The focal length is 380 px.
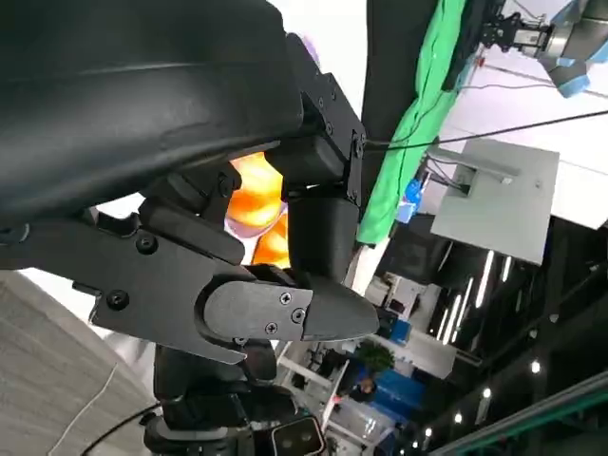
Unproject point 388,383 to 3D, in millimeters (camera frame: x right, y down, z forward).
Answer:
(1026, 2002, 4832)

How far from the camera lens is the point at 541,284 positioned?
4082 mm

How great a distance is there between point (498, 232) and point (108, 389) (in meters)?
1.531

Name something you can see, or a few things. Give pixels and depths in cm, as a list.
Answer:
- orange bread (255, 195): 33.4 cm

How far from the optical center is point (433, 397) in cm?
473.4

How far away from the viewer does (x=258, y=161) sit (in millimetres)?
327

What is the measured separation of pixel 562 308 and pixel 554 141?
236.6cm

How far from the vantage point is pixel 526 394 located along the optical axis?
11.781 ft

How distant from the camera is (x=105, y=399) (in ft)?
4.768

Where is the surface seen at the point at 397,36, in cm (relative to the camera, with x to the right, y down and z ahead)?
(13.5, -29.5, 56.5)

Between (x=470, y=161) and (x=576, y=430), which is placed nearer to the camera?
(x=470, y=161)

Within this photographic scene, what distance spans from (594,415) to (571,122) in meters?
2.184

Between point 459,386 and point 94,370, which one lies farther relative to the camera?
point 459,386

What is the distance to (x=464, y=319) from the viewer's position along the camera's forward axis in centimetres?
507.0

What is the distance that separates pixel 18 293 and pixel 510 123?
2065 millimetres

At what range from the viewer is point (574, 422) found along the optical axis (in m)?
2.682

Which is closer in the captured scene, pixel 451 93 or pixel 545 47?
pixel 545 47

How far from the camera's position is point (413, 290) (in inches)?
214.04
